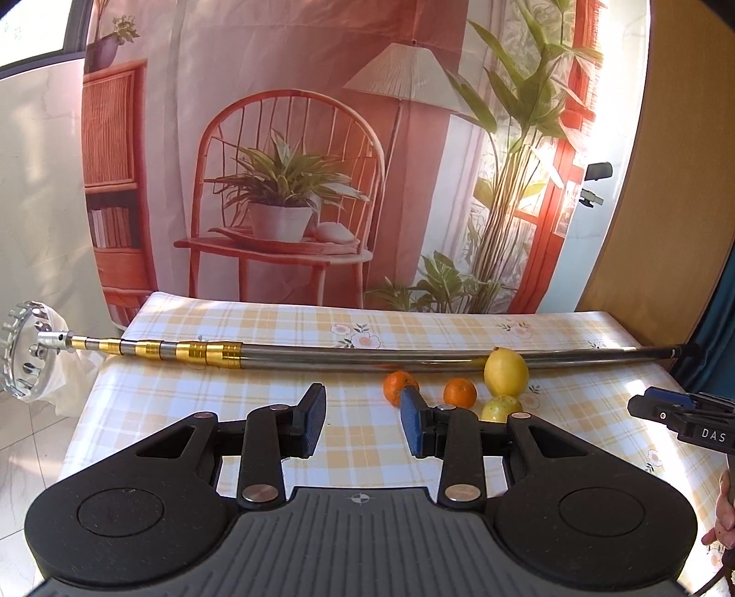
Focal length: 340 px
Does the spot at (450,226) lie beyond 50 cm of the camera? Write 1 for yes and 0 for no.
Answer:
1
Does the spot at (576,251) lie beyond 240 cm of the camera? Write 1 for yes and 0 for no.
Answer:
0
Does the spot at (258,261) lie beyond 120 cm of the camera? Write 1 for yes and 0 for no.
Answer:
0
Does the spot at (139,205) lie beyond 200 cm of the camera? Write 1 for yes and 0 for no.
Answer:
0
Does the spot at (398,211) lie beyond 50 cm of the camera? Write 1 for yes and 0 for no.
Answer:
1
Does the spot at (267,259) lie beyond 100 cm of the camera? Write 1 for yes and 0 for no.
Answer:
0
